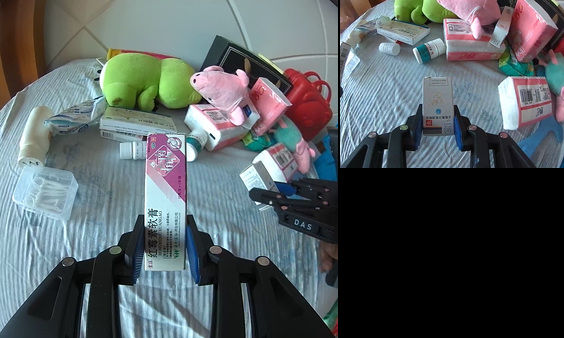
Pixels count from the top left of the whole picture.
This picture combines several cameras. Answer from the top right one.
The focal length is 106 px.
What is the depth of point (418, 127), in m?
0.086
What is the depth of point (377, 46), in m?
0.248
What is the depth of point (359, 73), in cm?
21.8
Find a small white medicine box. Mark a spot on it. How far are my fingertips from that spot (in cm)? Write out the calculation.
Where the fingertips would meet: pixel (437, 110), depth ≈ 12.9 cm
Small white medicine box: pixel (437, 102), depth ≈ 10.4 cm
Forward = object depth − fingertip depth = 10.4 − 12.9 = -2.5 cm
Right of the fingertips ≈ 0.0 cm
Down from the fingertips ≈ -1.6 cm
Straight-line distance = √(forward² + right² + down²) = √((-2.5)² + 0.0² + (-1.6)²) = 3.0 cm
